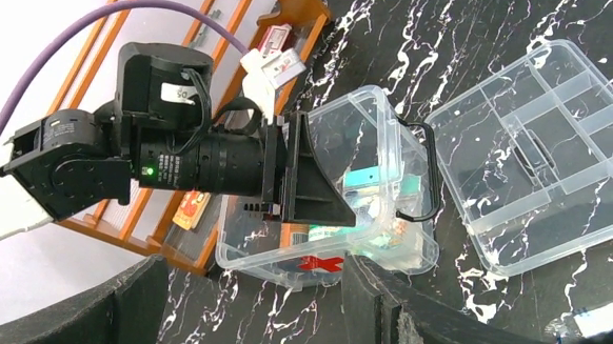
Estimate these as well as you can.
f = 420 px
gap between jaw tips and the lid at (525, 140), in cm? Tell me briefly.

About 36.9 cm.

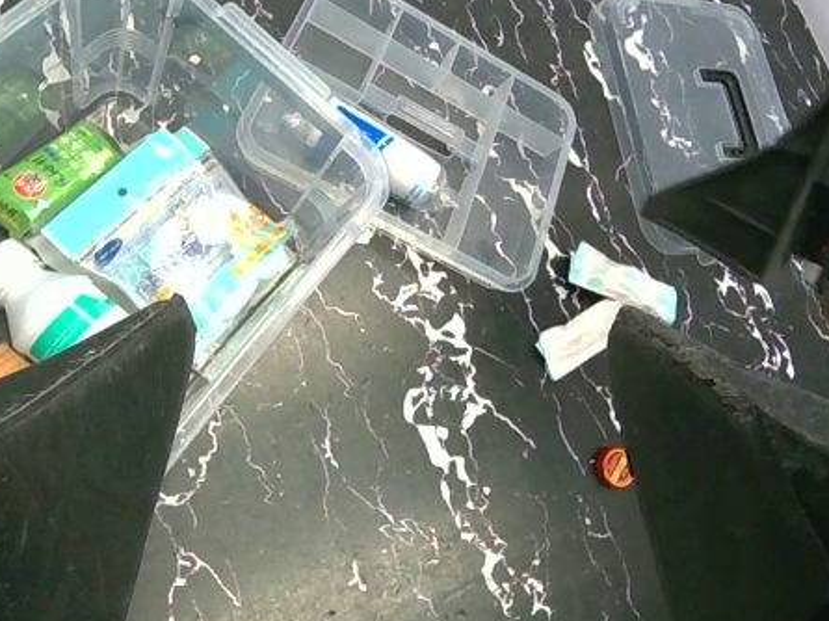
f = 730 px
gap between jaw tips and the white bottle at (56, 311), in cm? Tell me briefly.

About 23.8 cm.

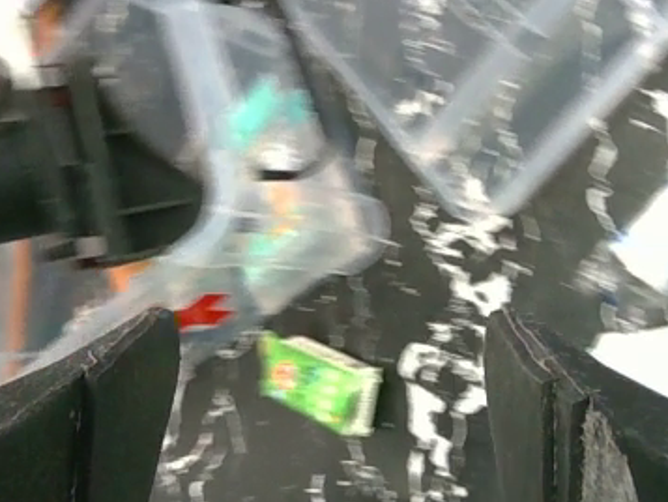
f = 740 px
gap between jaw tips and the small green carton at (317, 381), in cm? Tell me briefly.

About 24.4 cm.

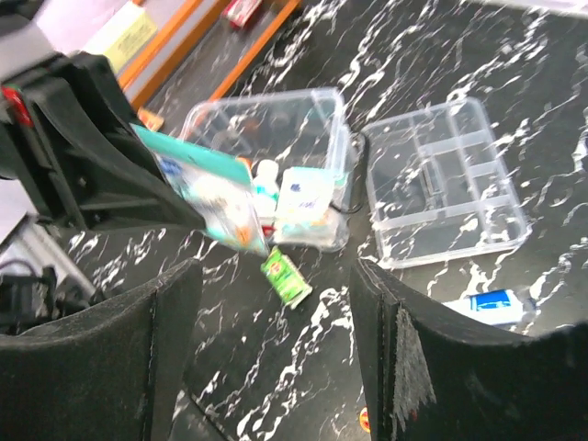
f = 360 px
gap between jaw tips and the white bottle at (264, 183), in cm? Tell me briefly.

About 35.6 cm.

